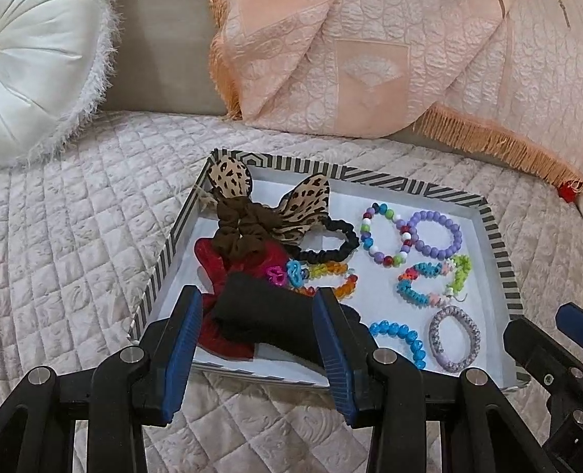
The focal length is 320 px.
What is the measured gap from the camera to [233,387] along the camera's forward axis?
0.218 meters

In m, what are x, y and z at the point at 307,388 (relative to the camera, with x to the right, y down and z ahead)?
(0.013, 0.105, 0.204)

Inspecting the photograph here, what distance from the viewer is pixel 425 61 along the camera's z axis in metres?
0.340

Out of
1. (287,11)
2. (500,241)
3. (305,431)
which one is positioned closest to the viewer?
(305,431)

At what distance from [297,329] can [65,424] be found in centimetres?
17.6

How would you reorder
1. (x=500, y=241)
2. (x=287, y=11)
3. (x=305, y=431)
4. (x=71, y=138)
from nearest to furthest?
(x=305, y=431) → (x=500, y=241) → (x=287, y=11) → (x=71, y=138)

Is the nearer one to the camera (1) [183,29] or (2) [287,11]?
(2) [287,11]

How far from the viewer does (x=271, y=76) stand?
1.277 feet

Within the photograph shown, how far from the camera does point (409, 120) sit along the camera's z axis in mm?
402

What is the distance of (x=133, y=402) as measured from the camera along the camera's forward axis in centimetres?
6.2

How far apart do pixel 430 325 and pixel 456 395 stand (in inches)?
8.30

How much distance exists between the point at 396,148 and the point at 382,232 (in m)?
0.177

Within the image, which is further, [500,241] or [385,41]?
[385,41]

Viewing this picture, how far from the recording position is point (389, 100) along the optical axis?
15.21 inches

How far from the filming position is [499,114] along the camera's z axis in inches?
14.74

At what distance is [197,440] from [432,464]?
18.0 centimetres

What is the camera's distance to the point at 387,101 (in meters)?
0.388

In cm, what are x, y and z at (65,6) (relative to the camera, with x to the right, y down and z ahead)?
(-28.8, -30.3, 25.7)

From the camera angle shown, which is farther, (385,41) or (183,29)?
(183,29)

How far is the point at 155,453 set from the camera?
0.573 feet

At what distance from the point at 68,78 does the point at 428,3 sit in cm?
48.3

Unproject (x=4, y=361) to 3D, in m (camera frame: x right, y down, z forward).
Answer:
(-0.252, 0.119, 0.184)

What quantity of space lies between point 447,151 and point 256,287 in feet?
1.269
